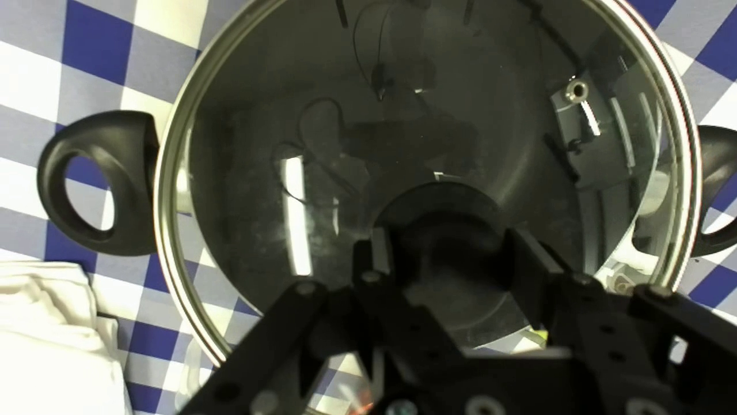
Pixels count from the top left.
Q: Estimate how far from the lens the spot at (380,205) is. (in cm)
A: About 19.4 cm.
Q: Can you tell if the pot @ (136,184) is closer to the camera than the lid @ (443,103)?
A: No.
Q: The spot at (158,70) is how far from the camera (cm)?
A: Close to 29.0 cm.
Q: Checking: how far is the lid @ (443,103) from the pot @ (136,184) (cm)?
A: 15.9 cm
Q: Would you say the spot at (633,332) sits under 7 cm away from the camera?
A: No.
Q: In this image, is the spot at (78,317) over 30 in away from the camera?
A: No.
